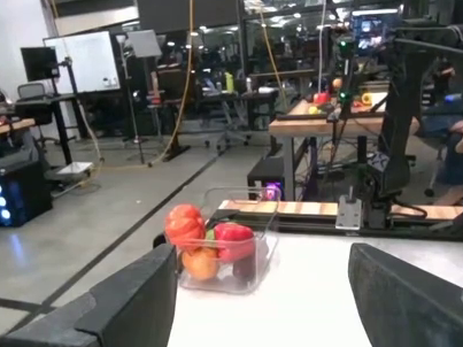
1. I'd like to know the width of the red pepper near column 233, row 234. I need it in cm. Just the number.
6.2
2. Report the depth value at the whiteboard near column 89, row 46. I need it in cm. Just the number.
445.2
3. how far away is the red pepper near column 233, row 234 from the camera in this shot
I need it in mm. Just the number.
679
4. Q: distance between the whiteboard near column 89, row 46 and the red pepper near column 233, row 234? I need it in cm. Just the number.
454.7
